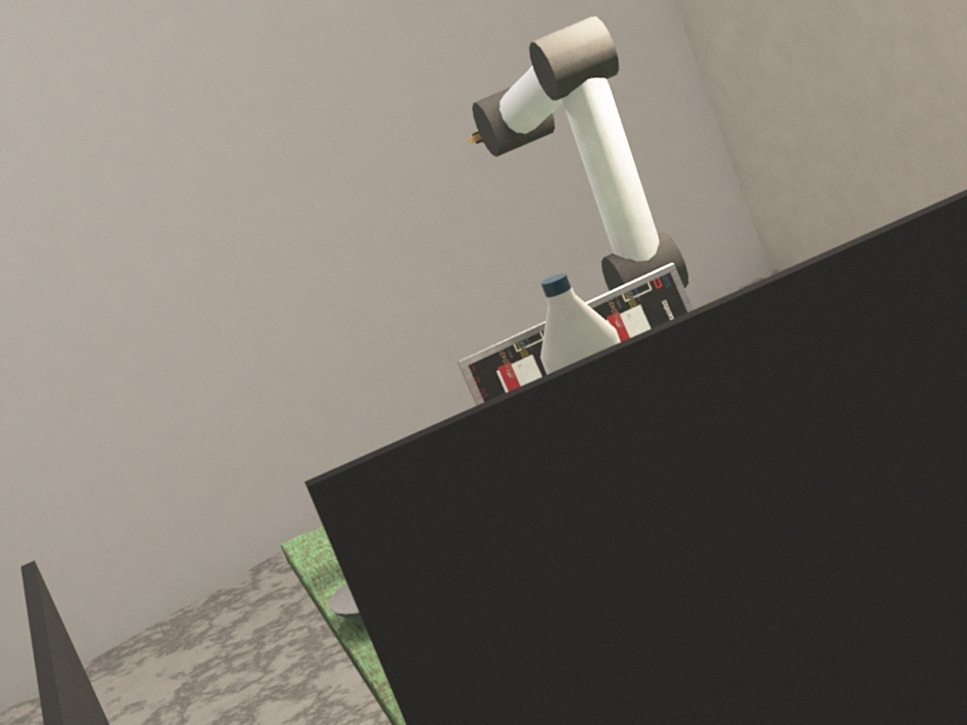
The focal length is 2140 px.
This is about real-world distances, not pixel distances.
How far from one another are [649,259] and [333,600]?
641 millimetres

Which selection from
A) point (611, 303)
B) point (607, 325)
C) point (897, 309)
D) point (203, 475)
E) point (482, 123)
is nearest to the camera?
point (897, 309)

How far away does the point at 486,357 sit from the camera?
2641mm

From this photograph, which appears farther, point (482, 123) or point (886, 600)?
point (482, 123)

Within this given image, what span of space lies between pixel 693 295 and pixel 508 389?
363.6 centimetres

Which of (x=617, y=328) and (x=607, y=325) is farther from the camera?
(x=617, y=328)

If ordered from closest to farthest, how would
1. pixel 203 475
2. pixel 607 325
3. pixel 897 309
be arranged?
pixel 897 309, pixel 607 325, pixel 203 475

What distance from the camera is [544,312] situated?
19.508 feet

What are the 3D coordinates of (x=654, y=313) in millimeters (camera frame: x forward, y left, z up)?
(2697, -216, 61)

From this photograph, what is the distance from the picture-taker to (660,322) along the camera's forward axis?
2698 millimetres

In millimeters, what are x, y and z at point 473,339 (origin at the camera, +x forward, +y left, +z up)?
(5821, 27, 63)

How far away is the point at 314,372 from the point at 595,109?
9.572 feet

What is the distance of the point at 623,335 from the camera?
2.686 metres

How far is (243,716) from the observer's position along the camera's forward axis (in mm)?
4490

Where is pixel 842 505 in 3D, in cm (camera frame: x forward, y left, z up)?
(191.9, -32.2, -12.8)

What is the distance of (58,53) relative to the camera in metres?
5.175

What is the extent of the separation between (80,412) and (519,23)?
165.8 cm

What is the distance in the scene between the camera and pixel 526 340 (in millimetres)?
2654

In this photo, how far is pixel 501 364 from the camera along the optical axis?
8.679 feet

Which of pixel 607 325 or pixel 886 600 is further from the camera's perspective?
pixel 607 325

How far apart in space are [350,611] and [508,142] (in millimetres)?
758

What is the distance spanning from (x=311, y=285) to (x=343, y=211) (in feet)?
0.709

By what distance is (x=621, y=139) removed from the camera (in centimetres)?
274.9
